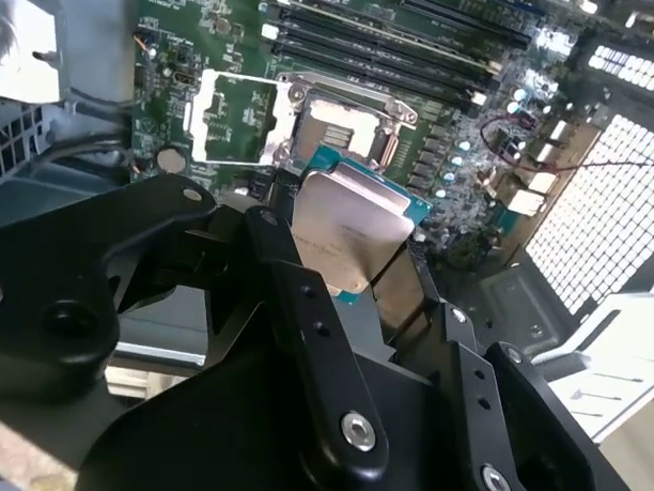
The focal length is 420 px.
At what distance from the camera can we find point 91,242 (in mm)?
75

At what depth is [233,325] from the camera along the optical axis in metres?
0.097

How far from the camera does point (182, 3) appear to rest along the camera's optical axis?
25.7cm

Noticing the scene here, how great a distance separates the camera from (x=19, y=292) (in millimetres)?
60

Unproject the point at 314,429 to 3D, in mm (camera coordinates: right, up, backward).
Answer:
(-2, -26, -61)

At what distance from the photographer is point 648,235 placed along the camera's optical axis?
226mm

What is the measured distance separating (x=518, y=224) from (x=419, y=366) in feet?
0.869

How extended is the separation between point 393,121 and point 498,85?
2.86 inches

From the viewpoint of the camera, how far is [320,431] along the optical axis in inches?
2.37

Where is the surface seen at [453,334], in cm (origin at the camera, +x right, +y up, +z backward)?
(3.2, -2.3, -10.8)

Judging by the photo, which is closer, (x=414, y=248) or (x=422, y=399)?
(x=422, y=399)

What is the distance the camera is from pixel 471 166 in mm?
326

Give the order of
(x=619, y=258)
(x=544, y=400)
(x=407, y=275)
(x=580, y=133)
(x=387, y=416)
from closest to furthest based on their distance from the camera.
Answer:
(x=387, y=416), (x=544, y=400), (x=407, y=275), (x=619, y=258), (x=580, y=133)

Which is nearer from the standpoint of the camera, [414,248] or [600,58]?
[414,248]

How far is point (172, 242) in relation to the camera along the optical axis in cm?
9.7

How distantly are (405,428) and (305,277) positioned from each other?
0.116ft

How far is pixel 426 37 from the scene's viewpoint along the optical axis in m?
0.272

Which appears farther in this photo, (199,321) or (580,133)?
(580,133)

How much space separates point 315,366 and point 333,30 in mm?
251

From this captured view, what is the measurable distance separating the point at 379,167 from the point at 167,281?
0.246 m

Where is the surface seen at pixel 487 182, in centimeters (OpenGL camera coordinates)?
(12.5, 4.9, -32.6)

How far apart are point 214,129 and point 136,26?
0.078m

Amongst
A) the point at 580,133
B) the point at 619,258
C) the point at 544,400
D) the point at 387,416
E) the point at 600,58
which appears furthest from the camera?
the point at 580,133
